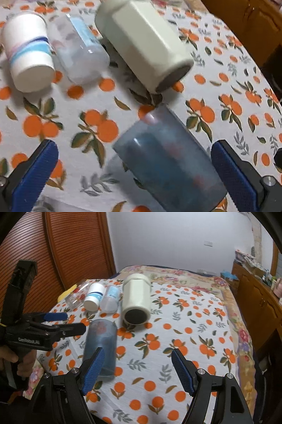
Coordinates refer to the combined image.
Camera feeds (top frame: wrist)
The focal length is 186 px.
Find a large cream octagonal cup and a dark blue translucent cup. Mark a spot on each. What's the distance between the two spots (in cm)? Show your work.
Large cream octagonal cup: pixel (146, 41), depth ~ 20.7 cm
Dark blue translucent cup: pixel (168, 167), depth ~ 13.1 cm
Gap across the image ~ 11.4 cm
Depth gap = 20.7 - 13.1 = 7.6 cm
Distance = sqrt(gap across the image**2 + depth gap**2) = sqrt(11.4**2 + 7.6**2) = 13.7 cm
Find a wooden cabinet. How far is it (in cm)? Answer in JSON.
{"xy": [257, 14], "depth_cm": 118.0}
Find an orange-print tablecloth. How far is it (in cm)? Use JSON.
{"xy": [83, 126], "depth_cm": 19.8}
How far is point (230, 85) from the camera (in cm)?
29.9
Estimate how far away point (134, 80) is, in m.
0.26
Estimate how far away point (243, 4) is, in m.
1.30
